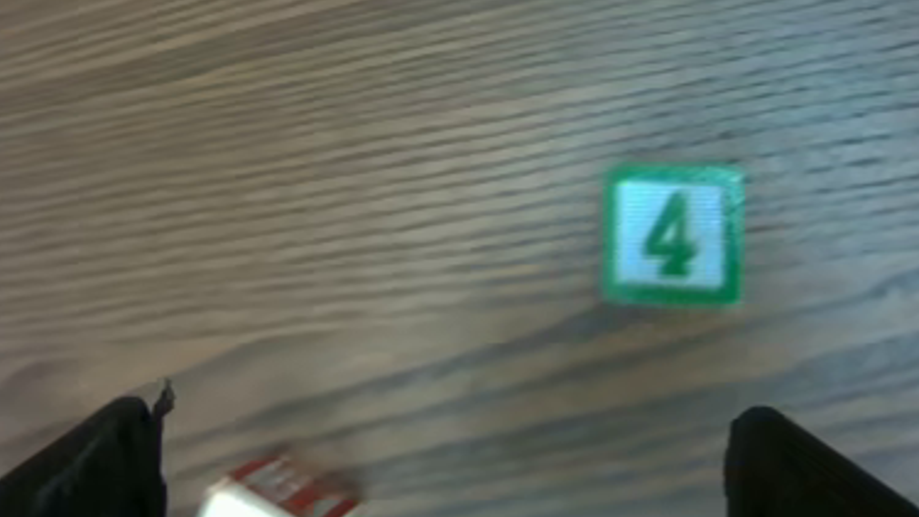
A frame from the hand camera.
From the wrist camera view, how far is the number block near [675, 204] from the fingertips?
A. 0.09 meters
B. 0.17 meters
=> A
